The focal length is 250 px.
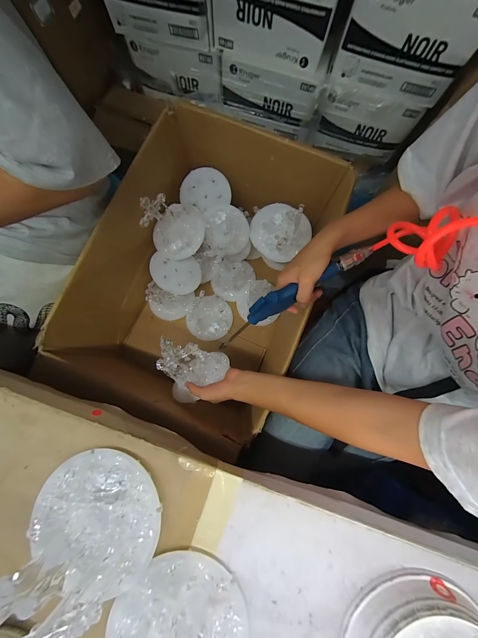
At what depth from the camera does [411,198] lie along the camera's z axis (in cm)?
33.9

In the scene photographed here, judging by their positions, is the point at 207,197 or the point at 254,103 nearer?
the point at 207,197

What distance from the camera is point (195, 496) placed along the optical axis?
26.7 cm

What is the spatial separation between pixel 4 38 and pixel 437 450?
536 millimetres

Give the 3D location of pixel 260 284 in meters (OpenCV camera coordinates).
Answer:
(0.058, -0.094, 0.670)

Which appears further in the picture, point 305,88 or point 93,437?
point 305,88

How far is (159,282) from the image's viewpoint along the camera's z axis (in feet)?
2.007

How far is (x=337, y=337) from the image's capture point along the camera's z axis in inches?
17.13

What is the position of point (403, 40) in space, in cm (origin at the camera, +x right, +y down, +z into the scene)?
(47.4, -80.0, 71.9)

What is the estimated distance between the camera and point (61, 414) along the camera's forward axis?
0.916 feet

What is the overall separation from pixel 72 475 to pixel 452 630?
1.227 ft

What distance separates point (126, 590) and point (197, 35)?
144.8 cm

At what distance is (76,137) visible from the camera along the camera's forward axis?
0.298 metres

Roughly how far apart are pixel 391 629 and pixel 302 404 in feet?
0.658

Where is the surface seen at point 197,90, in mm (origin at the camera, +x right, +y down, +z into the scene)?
(-177, -977, 1069)

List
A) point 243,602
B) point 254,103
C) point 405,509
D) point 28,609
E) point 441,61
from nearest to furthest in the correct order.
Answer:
point 28,609
point 243,602
point 405,509
point 441,61
point 254,103

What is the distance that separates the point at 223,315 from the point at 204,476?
483 mm

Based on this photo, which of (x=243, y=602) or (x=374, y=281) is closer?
(x=243, y=602)

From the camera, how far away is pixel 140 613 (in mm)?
234

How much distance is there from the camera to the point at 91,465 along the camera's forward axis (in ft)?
0.850

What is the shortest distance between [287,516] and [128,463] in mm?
177

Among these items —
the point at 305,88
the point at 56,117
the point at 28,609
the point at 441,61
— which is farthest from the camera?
the point at 305,88

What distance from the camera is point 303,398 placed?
33.7 centimetres
